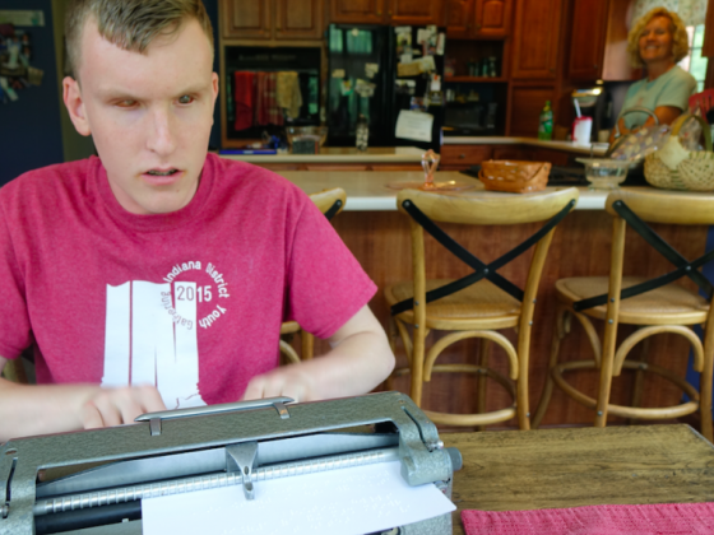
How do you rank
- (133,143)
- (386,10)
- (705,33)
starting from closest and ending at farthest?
(133,143) < (705,33) < (386,10)

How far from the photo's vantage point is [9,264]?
0.82 meters

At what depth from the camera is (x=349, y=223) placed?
1984mm

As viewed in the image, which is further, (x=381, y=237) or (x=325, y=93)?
(x=325, y=93)

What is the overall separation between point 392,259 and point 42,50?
4.39 meters

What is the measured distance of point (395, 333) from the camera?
1.94 metres

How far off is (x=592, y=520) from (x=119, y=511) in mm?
446

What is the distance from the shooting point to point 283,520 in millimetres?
417

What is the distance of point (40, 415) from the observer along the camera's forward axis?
0.67 m

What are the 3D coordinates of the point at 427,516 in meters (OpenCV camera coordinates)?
(0.05, 0.18, 0.43)

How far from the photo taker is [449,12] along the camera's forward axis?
5522 mm

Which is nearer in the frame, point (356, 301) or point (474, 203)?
point (356, 301)

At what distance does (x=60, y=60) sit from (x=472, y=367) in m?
4.66

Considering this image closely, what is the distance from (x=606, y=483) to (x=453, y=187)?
1.50 metres

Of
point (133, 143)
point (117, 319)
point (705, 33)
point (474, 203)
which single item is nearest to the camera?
point (133, 143)

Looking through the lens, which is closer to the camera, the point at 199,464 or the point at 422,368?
the point at 199,464

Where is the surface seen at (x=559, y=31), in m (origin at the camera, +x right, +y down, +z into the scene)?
(1.82, -2.13, 5.51)

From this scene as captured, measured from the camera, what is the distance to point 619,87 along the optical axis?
5.42 metres

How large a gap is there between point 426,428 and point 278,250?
20.3 inches

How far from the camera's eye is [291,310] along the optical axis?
99 centimetres

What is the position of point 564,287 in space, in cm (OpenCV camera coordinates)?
(66, 6, 196)

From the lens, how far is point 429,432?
0.47 m

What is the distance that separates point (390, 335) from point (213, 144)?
4.06 meters
